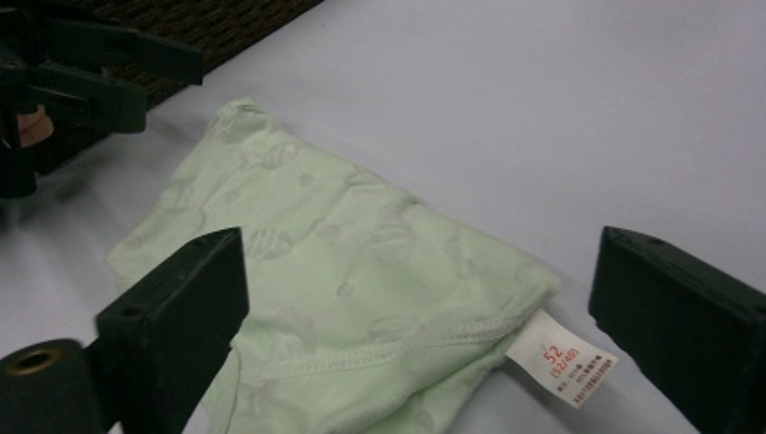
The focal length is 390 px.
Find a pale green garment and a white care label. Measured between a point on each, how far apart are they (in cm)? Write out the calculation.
Pale green garment: pixel (394, 297), depth ≈ 15.7 cm
White care label: pixel (568, 366), depth ≈ 12.3 cm
Difference across the image ≈ 5.5 cm
Depth difference = 15.7 - 12.3 = 3.4 cm
Distance = √(difference across the image² + depth difference²) = √(5.5² + 3.4²) = 6.5 cm
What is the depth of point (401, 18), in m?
0.333
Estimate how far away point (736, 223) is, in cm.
14.6
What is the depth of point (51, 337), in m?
0.187
